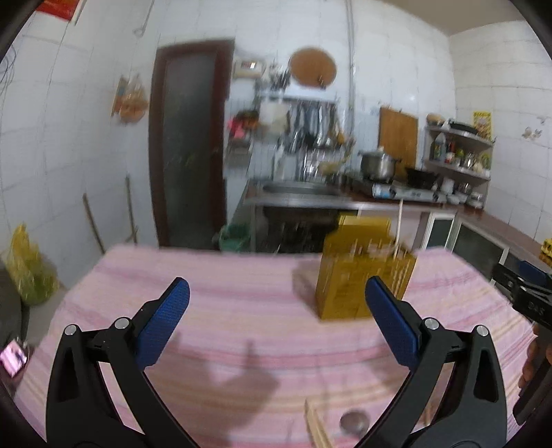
Which has the lower depth value, the yellow perforated utensil holder at pixel (362, 272) or point (257, 126)?

yellow perforated utensil holder at pixel (362, 272)

Let me know whether the pink-striped worktop at pixel (224, 303) is farther from the camera than 60cm. Yes or no?

no

Now find how far point (443, 257) is from the yellow perforated utensil holder at pixel (362, 272). Use centimeters. No need to be exact. Just the number.

44

Tell me how far it is between the pink-striped worktop at pixel (224, 303) and point (300, 379). Use centimeters. No need to be exact. Just the number.

19

How far is point (220, 131) away from point (397, 273) (centimeters)? No need to be exact. Just the number.

148

Tell me the distance from the viewpoint to point (443, 257). Use centimeters. No need to be exact. Just the number.

50

Is point (204, 200) in excess of 300cm from the lens? Yes or no?

no

What's the distance from my viewpoint to point (397, 273) (centimeters)? No need to be exact. Just the number.

30

